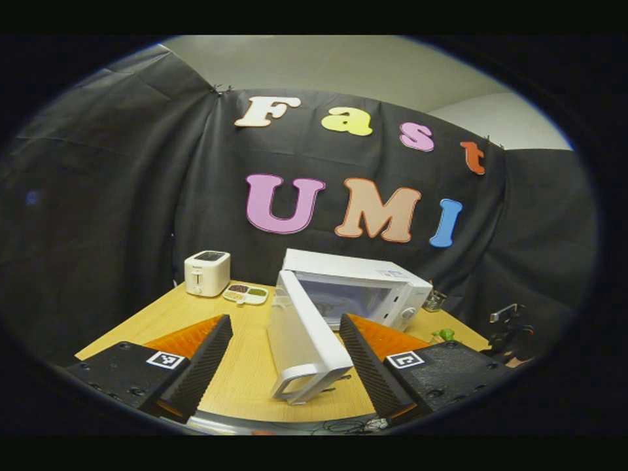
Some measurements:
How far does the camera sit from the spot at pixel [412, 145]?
78.6 cm.
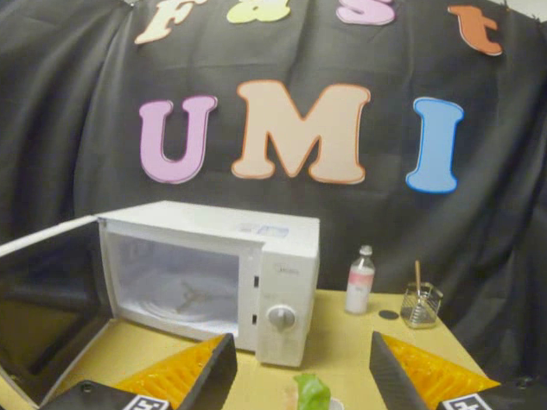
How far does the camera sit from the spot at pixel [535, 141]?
58.6 cm.
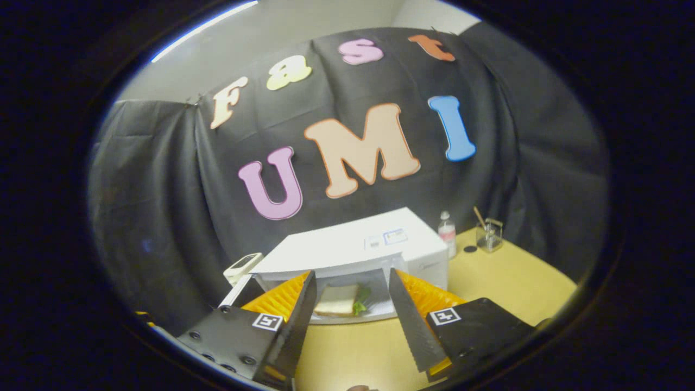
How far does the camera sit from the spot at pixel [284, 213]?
67.1 cm.
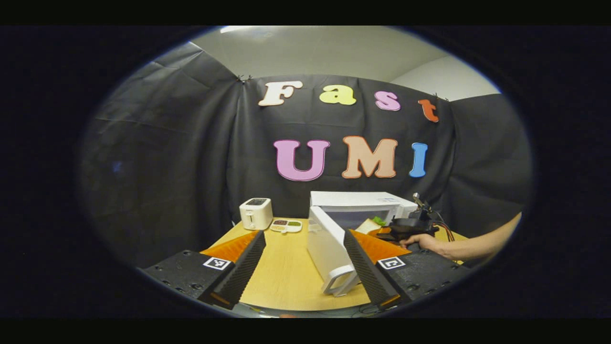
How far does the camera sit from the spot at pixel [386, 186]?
83.3 cm.
